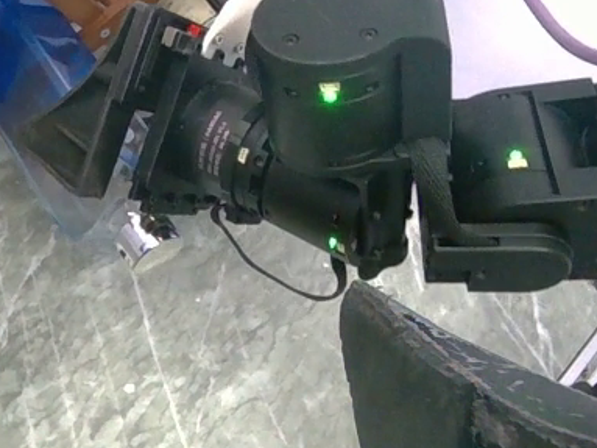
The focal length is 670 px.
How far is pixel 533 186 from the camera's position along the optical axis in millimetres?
281

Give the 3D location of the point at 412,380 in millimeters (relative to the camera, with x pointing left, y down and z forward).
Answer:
(-17, 23, 107)

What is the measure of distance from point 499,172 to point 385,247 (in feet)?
0.180

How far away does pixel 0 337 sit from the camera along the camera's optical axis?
463 mm

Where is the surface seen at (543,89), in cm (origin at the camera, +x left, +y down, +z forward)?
(-10.4, -5.8, 31.3)

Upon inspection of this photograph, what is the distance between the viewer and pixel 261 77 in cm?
25.7

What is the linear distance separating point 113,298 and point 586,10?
1.763 feet

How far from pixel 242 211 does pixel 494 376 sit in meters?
0.246

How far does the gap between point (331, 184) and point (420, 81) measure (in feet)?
0.201

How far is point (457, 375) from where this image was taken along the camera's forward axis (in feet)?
0.312

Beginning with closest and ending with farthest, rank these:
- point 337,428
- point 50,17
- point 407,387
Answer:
1. point 407,387
2. point 50,17
3. point 337,428

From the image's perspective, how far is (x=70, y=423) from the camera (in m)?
0.454

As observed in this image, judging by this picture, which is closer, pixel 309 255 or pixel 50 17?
pixel 50 17

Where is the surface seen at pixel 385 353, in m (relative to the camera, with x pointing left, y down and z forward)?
(-0.014, 0.022, 0.120)

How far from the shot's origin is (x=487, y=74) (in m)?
0.801

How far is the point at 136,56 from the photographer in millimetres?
307

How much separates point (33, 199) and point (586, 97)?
0.414 m

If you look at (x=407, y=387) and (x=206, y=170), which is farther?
(x=206, y=170)

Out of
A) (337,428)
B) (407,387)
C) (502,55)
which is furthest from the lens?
(502,55)

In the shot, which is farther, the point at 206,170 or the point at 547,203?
the point at 206,170

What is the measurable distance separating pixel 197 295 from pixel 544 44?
45.8cm

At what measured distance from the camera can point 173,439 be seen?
48.0cm

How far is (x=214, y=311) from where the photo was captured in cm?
55.4
